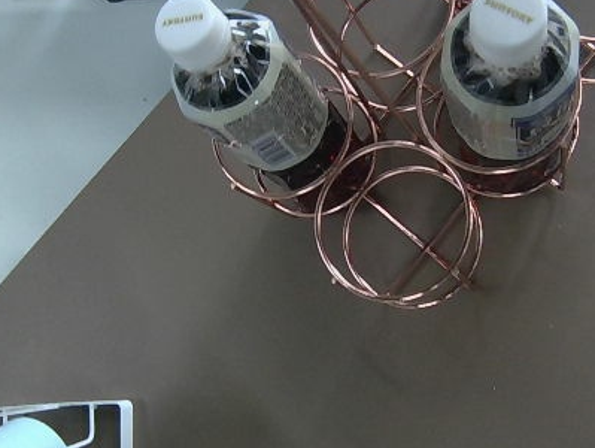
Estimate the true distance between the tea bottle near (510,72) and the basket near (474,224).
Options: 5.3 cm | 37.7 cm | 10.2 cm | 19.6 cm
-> 19.6 cm
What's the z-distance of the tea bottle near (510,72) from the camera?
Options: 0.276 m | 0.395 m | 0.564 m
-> 0.276 m
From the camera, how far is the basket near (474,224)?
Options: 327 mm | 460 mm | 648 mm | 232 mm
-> 460 mm
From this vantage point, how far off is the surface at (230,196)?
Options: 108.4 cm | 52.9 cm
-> 52.9 cm
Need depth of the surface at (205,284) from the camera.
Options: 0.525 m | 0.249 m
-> 0.525 m
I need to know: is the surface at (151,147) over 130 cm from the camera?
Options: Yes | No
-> No
